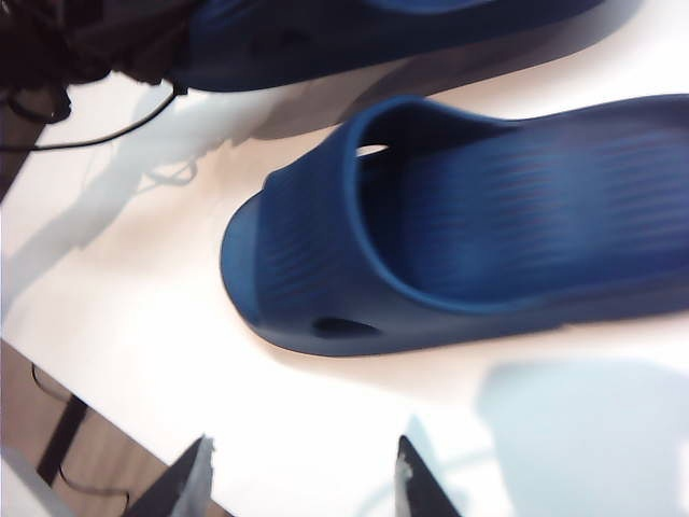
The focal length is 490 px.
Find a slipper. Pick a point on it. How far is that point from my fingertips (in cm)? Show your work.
Where the fingertips would meet: pixel (304, 447), depth ≈ 9.6 cm
Slipper: pixel (481, 226), depth ≈ 22.6 cm
Forward = object depth − fingertip depth = 22.6 − 9.6 = 13.0 cm
Right of the fingertips ≈ 6.9 cm
Down from the fingertips ≈ -5.1 cm
Straight-line distance = √(forward² + right² + down²) = √(13.0² + 6.9² + (-5.1)²) = 15.6 cm
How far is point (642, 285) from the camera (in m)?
0.178
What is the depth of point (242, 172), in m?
0.387
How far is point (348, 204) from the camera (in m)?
0.201
